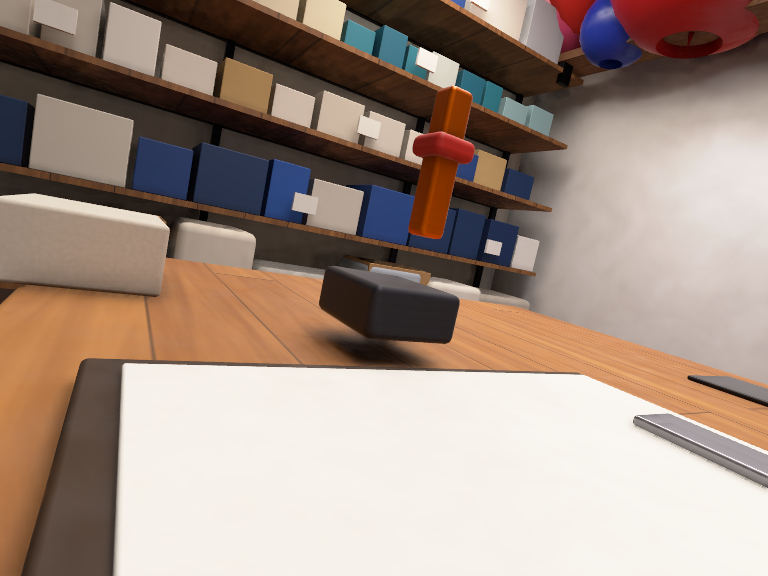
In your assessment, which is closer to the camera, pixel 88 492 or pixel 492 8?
pixel 88 492

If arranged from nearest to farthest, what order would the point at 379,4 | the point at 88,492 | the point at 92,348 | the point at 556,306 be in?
the point at 88,492, the point at 92,348, the point at 379,4, the point at 556,306

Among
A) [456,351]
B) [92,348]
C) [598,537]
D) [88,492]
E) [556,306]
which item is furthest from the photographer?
[556,306]

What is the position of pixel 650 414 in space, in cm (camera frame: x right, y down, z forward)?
(20.2, 9.6, 33.1)

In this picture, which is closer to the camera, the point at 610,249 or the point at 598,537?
the point at 598,537

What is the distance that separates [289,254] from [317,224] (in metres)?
0.626

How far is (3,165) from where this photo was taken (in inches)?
71.79

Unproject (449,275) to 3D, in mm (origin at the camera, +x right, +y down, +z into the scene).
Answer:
(590, -113, 3939)

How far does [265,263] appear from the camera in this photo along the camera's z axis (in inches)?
106.40

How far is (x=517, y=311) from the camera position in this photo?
115.4 cm

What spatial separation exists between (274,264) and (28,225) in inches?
93.15

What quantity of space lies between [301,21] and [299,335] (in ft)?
8.194

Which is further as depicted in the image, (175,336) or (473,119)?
(473,119)

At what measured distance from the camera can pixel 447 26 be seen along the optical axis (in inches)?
116.21

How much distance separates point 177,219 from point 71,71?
0.826 m

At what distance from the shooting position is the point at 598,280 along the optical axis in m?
3.288

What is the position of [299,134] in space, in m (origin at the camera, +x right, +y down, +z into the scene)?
(-0.484, -0.879, 2.502)

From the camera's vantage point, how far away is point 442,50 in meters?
3.319

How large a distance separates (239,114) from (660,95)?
2.834m

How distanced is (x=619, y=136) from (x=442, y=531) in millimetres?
3787

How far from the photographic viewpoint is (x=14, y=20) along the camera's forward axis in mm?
1783

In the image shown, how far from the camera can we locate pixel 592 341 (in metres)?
0.872

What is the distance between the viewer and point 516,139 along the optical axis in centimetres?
347.3
